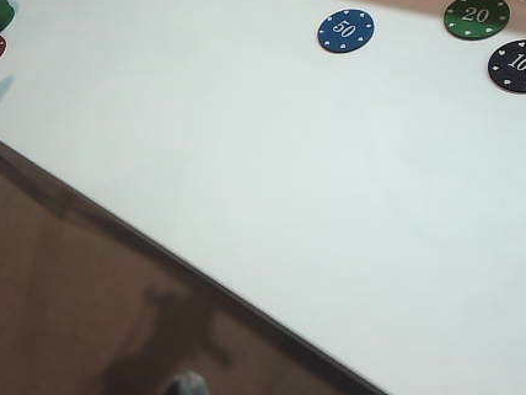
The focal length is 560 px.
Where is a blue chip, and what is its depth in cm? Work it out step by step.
Position in the image: (348, 30)
Edges: (320, 43), (371, 18)
Apparent size = sqrt((371 - 320)**2 + (43 - 18)**2) = 57 px
True size ~ 3.9 cm
Depth = focal length * true size / apparent size = 560 * 3.9 / 57 = 38.3 cm
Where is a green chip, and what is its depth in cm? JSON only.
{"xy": [479, 15], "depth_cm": 35.7}
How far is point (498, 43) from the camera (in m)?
0.343
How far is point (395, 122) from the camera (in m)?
0.336
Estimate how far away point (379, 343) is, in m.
0.272
